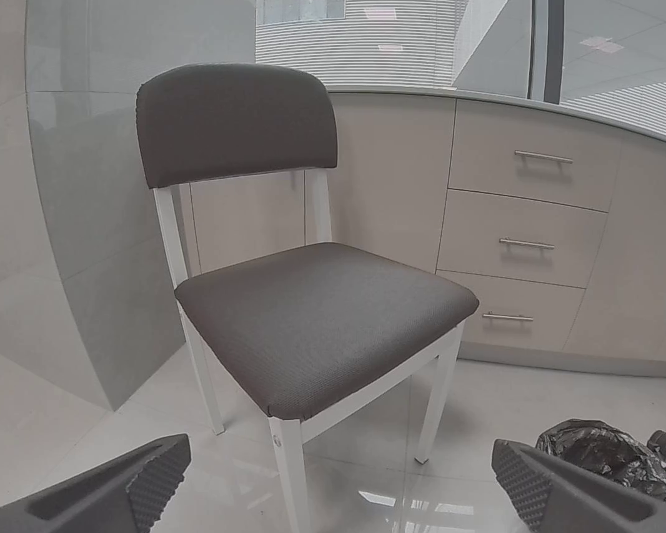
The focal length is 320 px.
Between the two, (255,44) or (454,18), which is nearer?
(454,18)

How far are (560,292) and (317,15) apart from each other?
1.397m

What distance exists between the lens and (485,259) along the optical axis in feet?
2.714

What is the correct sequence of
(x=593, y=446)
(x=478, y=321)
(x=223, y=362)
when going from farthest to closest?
(x=478, y=321), (x=593, y=446), (x=223, y=362)

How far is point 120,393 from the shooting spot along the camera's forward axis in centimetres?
76.4

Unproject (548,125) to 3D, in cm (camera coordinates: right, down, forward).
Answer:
(51.6, -34.5, 65.9)

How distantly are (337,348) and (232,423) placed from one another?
1.884 feet

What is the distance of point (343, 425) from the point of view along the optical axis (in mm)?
771

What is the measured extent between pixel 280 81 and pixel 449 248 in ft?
1.905

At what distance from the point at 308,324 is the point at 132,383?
740 mm

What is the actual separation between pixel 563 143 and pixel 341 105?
557 mm

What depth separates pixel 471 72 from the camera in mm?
1120

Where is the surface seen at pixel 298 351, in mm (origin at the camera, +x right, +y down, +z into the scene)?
(-37, 93, 347)

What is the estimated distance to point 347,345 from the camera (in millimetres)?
356

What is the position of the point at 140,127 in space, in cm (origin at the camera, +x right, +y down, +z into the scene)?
(-29.5, -21.8, 43.5)

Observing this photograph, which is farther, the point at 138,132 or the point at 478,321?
the point at 478,321

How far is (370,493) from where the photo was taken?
59.0cm

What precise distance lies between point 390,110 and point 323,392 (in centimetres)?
68.8

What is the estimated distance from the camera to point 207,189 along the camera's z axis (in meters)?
0.933

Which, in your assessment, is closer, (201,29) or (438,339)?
(438,339)

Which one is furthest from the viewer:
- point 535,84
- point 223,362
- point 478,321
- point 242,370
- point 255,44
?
point 255,44

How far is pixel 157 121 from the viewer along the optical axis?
17.24 inches

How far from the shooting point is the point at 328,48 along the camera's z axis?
1.224 m
